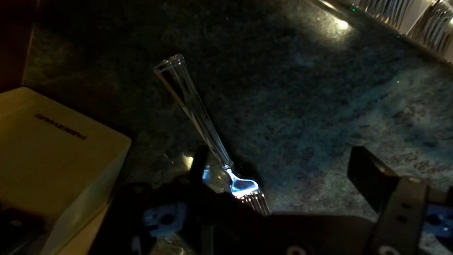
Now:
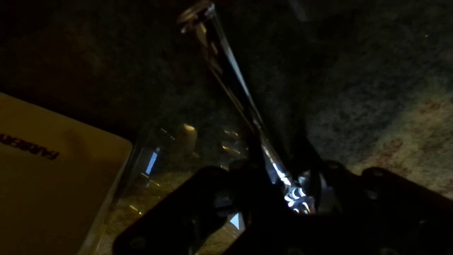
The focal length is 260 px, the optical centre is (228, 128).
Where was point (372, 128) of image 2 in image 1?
[291, 138]
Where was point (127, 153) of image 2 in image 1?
[127, 144]
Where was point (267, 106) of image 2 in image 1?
[219, 119]
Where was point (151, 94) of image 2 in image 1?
[146, 108]
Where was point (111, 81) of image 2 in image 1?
[123, 99]
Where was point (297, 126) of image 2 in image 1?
[240, 134]
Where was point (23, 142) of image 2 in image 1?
[67, 129]
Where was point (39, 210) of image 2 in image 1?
[72, 161]
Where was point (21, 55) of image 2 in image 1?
[73, 81]
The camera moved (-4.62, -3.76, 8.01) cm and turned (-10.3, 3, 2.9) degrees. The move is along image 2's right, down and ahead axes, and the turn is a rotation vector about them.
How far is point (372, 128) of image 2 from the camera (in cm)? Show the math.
Same point in image 1: (291, 138)
Lens distortion: small
Without the rotation = (291, 138) rotated by (10.3, -3, -2.9) degrees = (277, 88)
Shift in x = 277 - 372 = -95 px
Pixels from centre = 277 - 228 = 49 px
Depth = (focal length * move right - pixels from centre * move ahead) / shift = (260 * (-4.62) - 49 * 8.01) / (-95) = (-1201.2 - 392.49) / (-95) = -1593.69 / (-95) = 16.8 cm
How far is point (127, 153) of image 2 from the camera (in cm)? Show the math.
Same point in image 1: (127, 144)
Lens distortion: small
Without the rotation = (127, 144) rotated by (10.3, -3, -2.9) degrees = (110, 103)
Shift in y = 103 - 153 = -50 px
Pixels from centre = 103 - 128 = -25 px
Depth = (focal length * move down - pixels from centre * move ahead) / shift = (260 * (-3.76) - (-25) * 8.01) / (-50) = (-977.6 - (-200.25)) / (-50) = -777.35 / (-50) = 15.5 cm
